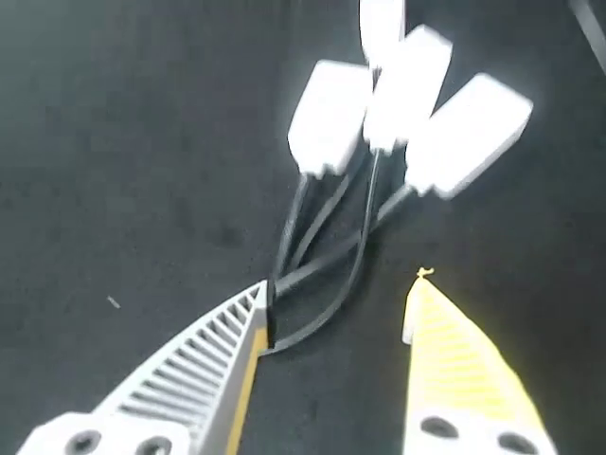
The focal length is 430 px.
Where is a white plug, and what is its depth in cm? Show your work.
Location: (483, 120)
Edges: (412, 185), (514, 91)
Size in pixels = sqrt((514 - 412)^2 + (185 - 91)^2) = 139 px
Physical size ≈ 5.7 cm
Depth = focal length * physical size / size in pixels = 430 * 5.7 / 139 = 17.6 cm
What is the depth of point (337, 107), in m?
0.201
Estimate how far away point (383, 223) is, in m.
0.197
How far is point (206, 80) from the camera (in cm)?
24.7
